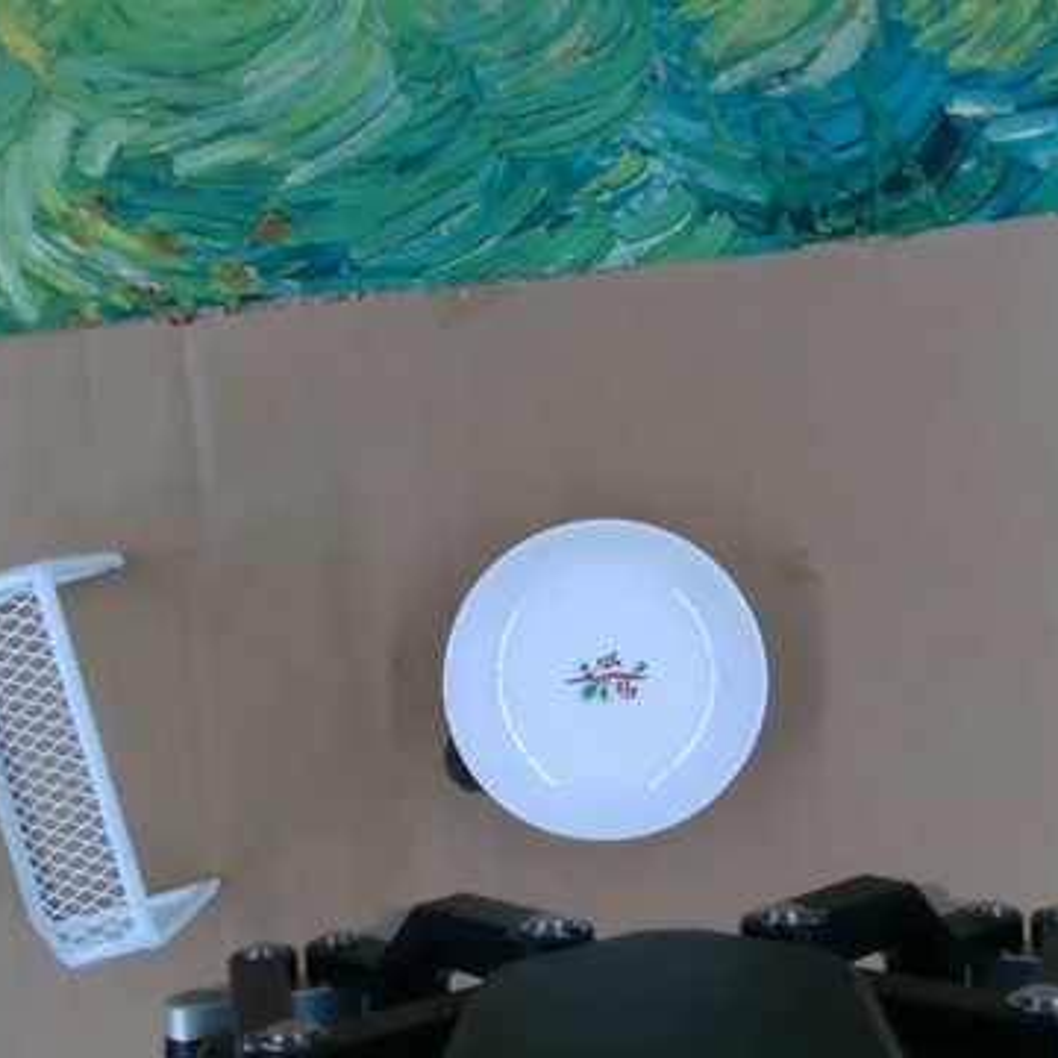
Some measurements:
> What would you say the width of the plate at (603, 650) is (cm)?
10.3 centimetres
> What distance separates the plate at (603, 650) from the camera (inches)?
17.0 inches
